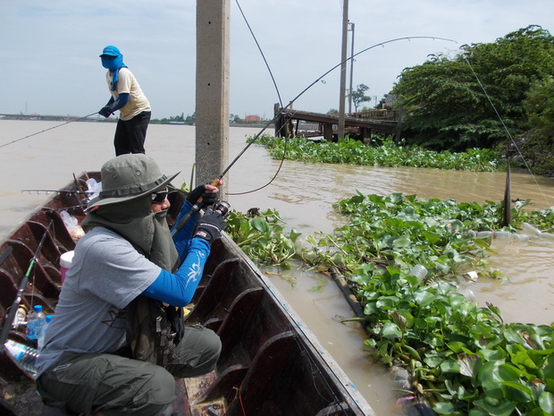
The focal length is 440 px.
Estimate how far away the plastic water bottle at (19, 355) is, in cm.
260.4
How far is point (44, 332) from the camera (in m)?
2.79
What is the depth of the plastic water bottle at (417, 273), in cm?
431.2
